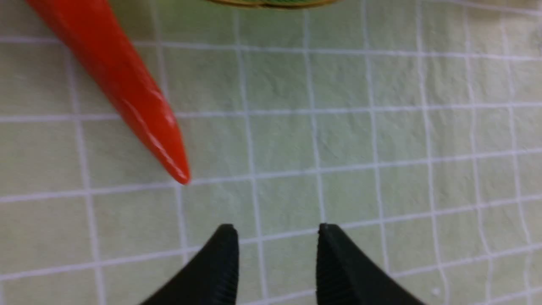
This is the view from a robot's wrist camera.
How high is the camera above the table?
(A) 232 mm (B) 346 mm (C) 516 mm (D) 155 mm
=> (A) 232 mm
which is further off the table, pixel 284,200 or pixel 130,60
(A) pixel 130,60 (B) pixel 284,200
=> (A) pixel 130,60
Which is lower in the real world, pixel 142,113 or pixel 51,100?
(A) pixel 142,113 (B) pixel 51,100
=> (B) pixel 51,100
